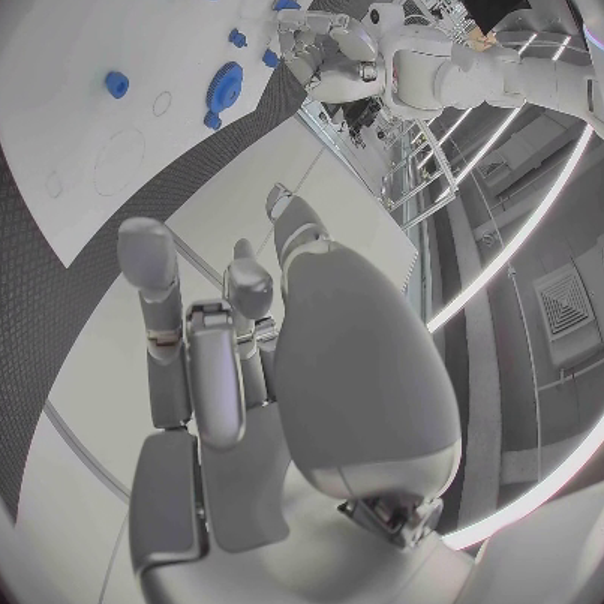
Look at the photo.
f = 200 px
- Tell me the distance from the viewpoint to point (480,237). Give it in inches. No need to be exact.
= 81
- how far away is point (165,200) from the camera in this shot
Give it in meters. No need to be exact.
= 0.28
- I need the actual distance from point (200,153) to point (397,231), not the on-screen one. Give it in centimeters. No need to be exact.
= 141
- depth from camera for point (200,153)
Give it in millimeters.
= 292
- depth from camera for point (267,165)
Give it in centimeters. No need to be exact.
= 111
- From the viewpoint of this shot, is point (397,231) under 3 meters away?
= Yes.
